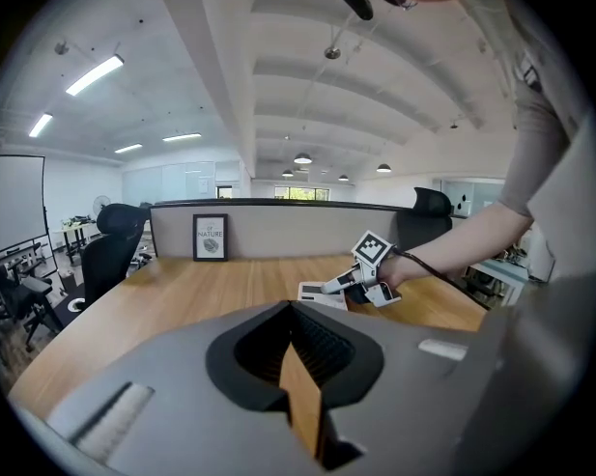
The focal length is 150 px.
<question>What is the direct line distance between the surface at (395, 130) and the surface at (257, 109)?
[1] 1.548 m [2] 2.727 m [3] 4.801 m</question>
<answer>[3]</answer>
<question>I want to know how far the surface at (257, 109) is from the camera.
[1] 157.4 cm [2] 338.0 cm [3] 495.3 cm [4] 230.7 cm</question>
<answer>[2]</answer>
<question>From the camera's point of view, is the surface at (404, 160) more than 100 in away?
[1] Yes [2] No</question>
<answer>[1]</answer>
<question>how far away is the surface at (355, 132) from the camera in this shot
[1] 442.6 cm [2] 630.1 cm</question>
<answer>[1]</answer>
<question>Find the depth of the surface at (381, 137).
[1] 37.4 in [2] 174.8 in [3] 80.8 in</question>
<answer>[2]</answer>
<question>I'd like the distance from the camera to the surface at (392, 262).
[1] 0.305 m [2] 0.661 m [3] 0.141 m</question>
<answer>[1]</answer>
